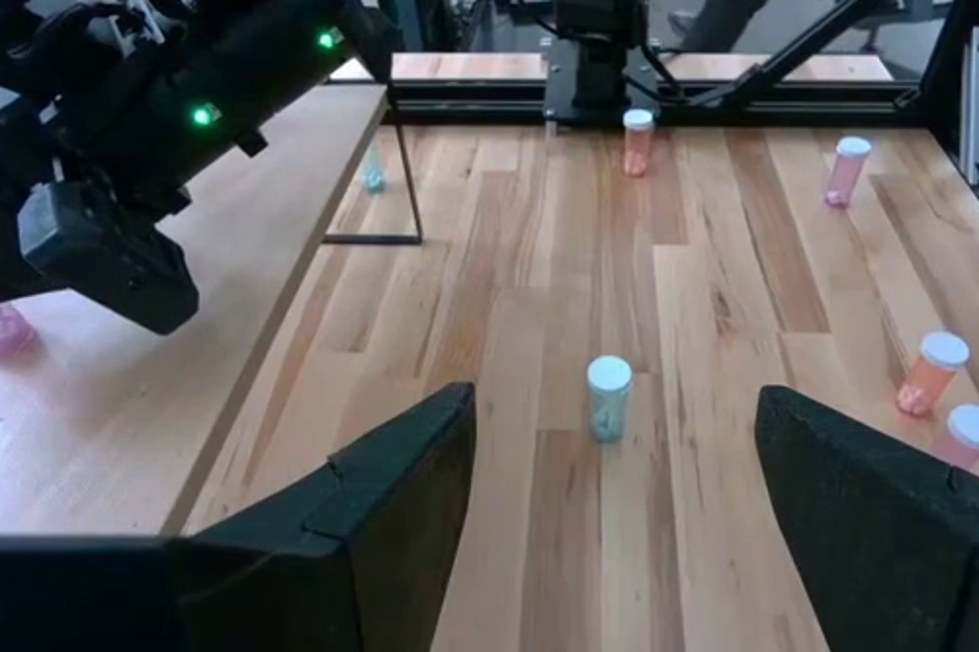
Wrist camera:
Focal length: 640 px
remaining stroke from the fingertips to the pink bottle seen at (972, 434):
8.1 inches
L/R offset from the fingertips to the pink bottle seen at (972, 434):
8.2 inches right
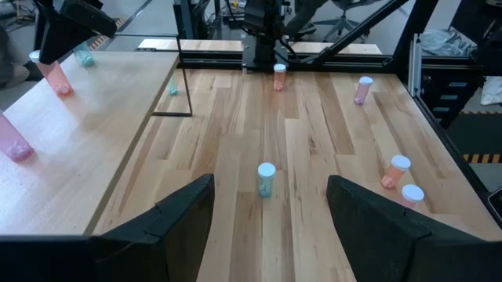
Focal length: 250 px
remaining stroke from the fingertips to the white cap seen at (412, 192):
8.3 inches
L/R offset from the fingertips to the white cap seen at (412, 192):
8.3 inches right
